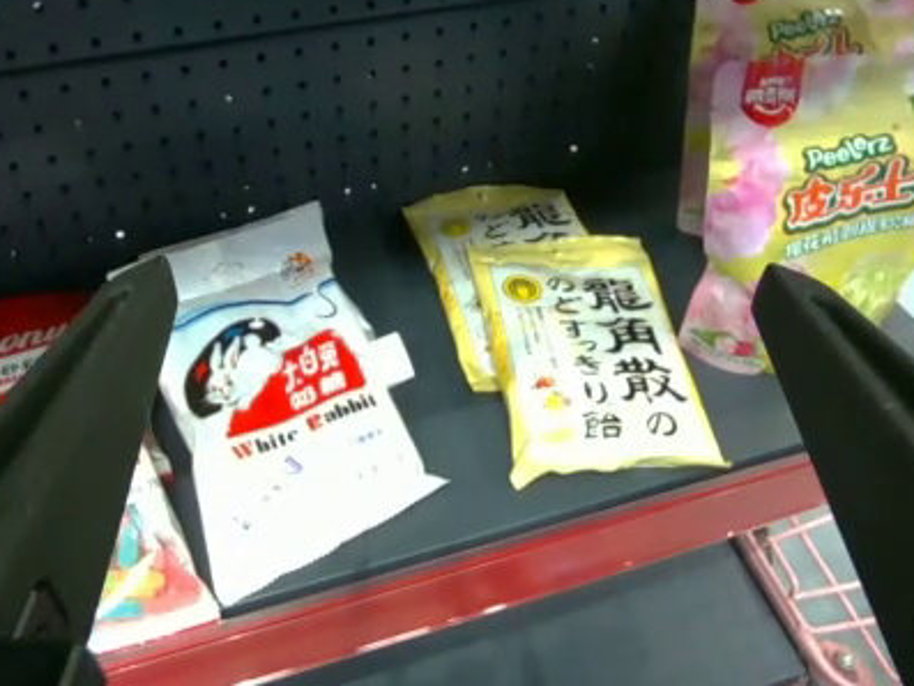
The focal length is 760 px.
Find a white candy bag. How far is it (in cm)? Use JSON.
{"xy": [309, 468], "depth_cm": 42.1}
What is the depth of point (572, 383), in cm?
46.2
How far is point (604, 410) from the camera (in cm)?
45.4
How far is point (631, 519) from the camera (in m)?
0.444
